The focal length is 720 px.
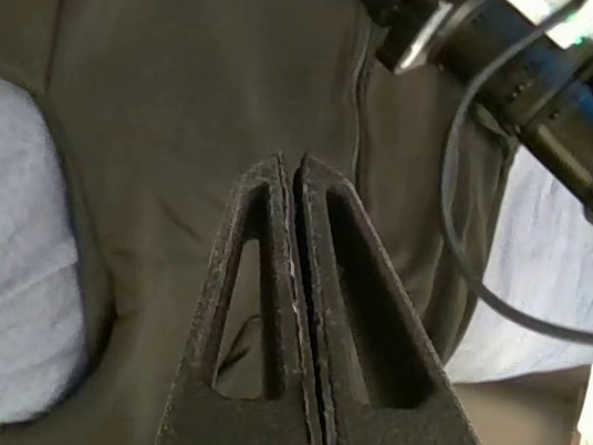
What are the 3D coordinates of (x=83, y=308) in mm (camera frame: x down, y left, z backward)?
(46, 114, -380)

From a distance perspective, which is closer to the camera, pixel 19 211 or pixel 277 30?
pixel 19 211

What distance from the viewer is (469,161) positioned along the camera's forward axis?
2.168 ft

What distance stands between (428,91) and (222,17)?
0.807ft

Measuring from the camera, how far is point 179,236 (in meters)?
0.394

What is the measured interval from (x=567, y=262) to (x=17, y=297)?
82.2cm

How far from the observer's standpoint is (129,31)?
1.163 feet

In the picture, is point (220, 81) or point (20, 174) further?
point (220, 81)

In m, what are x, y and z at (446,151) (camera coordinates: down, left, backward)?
(-0.059, -0.122, -0.612)

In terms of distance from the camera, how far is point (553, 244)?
0.957m

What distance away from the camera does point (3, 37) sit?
30.1cm

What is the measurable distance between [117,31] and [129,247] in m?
0.108

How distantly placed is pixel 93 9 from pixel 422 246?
364mm

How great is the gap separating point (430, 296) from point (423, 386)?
56.5cm

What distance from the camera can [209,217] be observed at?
41.1 cm

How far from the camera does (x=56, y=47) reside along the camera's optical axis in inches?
12.74

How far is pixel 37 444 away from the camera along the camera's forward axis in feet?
1.416

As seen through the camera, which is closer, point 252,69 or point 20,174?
point 20,174

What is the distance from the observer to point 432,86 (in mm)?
609

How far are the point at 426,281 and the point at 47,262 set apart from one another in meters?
0.360

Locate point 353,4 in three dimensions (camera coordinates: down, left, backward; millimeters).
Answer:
(-154, -39, -518)
